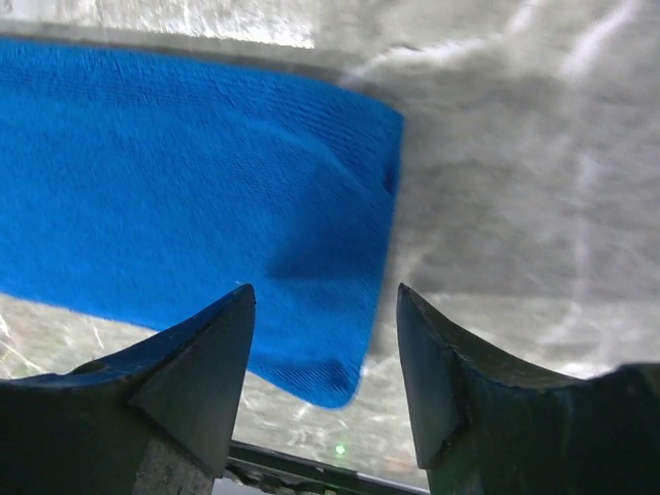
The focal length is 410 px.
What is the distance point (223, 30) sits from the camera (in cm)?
10.3

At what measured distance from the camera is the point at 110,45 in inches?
4.47

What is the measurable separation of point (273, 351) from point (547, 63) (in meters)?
0.160

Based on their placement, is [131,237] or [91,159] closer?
[91,159]

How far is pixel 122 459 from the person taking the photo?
6.3cm

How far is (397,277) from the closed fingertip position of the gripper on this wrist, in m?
0.028

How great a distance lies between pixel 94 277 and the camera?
198mm

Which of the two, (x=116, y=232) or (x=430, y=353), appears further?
(x=116, y=232)

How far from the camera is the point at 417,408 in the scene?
11.0 cm

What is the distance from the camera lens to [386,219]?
12.8 cm

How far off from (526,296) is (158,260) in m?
0.147

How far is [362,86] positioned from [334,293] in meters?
0.081

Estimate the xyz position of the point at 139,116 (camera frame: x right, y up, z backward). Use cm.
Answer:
(-6.0, 3.9, -12.2)

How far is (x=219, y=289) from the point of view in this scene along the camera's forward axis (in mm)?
175

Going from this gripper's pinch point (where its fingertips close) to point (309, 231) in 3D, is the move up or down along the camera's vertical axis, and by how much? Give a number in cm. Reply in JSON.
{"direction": "up", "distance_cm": 2.3}

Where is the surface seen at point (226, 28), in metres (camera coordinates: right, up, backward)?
(-0.028, 0.055, -0.102)

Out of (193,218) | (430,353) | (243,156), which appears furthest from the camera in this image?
(193,218)

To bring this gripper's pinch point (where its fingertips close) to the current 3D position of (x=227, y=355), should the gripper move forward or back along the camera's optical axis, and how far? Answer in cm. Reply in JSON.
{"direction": "back", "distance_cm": 3.6}

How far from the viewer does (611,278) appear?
12.8 centimetres

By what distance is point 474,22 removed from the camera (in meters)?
0.088

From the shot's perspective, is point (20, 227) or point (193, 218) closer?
point (193, 218)

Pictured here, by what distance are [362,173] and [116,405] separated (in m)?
0.083

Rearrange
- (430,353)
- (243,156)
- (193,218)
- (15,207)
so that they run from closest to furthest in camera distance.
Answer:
(430,353), (243,156), (193,218), (15,207)

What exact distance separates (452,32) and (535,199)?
0.052 metres

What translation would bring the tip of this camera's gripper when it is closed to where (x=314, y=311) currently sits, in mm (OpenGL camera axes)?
(-5, -9, -20)

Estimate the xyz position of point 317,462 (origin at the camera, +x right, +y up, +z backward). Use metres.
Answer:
(-0.017, -0.179, -0.332)
